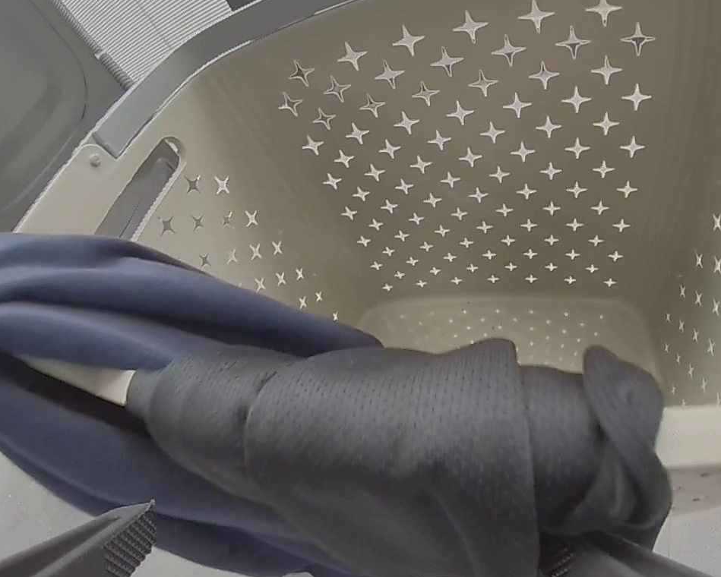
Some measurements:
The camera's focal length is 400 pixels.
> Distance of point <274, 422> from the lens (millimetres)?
78 mm
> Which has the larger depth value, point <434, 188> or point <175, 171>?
point <434, 188>
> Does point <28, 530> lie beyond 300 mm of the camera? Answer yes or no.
yes
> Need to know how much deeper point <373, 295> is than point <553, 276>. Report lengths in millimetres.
87 mm
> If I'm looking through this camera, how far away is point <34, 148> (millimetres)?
360 mm
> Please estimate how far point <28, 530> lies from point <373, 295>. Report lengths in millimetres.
734 mm
